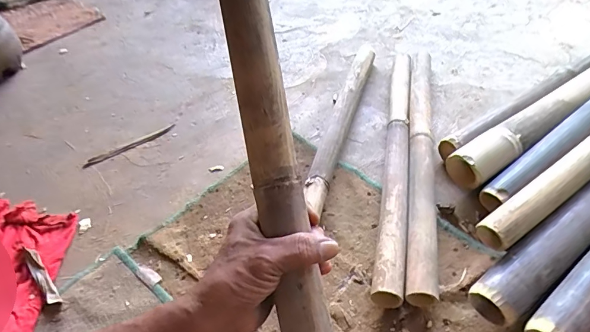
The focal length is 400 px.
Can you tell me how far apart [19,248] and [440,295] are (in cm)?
75.3

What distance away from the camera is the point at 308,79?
105.2cm

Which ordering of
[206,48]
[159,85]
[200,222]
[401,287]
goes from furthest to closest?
[206,48] > [159,85] > [200,222] > [401,287]

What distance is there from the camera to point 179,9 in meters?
1.378

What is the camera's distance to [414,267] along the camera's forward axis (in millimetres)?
596

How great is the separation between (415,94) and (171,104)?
0.602 metres

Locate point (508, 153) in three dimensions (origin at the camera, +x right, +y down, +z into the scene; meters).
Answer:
(0.367, -0.022, 0.684)

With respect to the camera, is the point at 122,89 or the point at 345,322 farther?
the point at 122,89

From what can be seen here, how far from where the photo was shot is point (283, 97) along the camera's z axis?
377 mm

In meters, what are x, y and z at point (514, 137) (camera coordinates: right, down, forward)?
(0.384, -0.050, 0.698)

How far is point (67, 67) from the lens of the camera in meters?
1.195

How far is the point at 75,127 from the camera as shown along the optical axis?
3.286ft

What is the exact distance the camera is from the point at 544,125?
718 mm

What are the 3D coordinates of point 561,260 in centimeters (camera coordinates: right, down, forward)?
(37.2, 13.2, 55.8)

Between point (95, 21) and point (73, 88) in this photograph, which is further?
point (95, 21)

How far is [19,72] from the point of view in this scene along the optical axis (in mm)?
1162

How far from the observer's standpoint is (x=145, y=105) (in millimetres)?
1040

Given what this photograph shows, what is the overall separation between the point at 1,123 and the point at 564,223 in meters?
1.251

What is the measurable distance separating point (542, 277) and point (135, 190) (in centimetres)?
74.7

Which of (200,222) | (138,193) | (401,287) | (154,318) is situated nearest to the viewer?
(154,318)

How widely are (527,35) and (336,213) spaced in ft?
2.549

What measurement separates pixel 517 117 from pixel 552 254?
0.279 m
